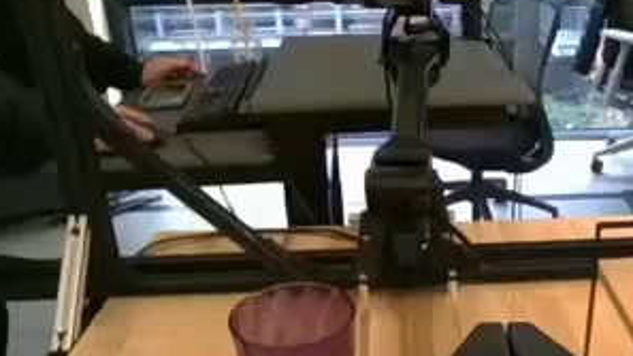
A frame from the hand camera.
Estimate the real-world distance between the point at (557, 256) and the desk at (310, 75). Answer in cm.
~63.4 centimetres
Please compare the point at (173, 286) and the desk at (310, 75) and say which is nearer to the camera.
The point at (173, 286)
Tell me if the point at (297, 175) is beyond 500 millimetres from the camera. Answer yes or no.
Yes
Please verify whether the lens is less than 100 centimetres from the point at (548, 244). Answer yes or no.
Yes
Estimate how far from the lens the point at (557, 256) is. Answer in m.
~0.837 metres
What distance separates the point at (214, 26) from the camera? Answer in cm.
~373.6 centimetres
